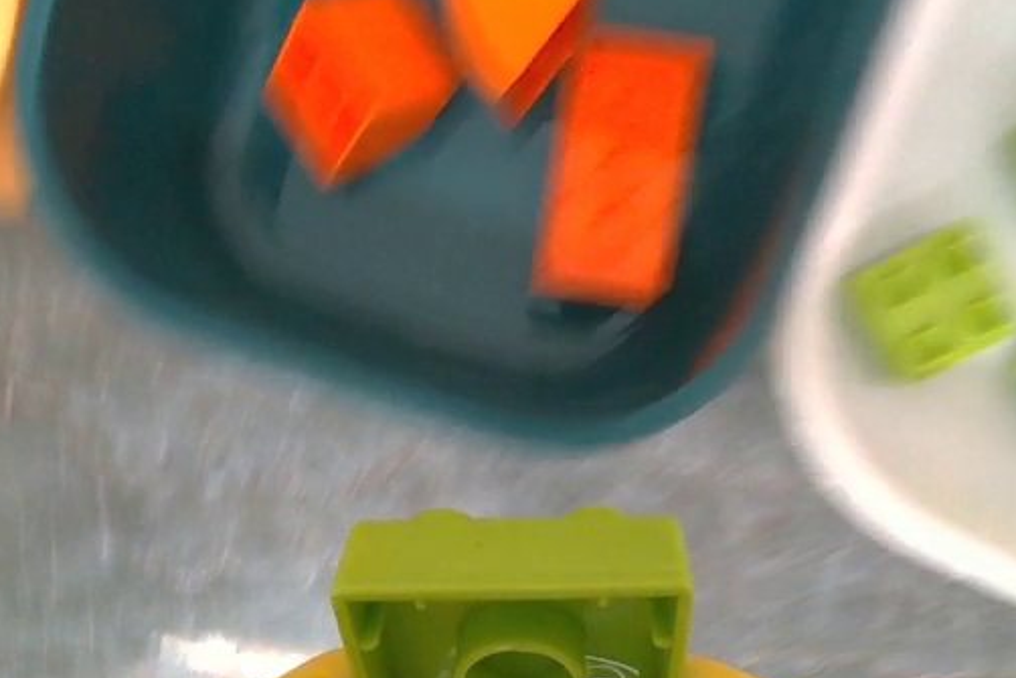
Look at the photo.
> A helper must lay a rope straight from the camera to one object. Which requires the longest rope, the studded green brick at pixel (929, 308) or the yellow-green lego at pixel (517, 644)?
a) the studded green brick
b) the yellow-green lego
a) the studded green brick
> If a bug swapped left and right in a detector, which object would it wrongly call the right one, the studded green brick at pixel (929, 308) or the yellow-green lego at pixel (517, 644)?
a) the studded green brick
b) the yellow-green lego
b) the yellow-green lego
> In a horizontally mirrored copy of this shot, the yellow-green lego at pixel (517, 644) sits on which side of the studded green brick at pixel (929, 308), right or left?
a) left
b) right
b) right
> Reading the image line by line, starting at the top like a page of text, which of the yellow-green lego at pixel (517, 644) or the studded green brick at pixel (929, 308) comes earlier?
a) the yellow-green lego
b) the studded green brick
b) the studded green brick
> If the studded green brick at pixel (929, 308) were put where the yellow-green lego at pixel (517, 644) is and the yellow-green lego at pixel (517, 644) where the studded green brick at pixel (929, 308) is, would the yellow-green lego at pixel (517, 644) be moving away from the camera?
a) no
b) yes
b) yes
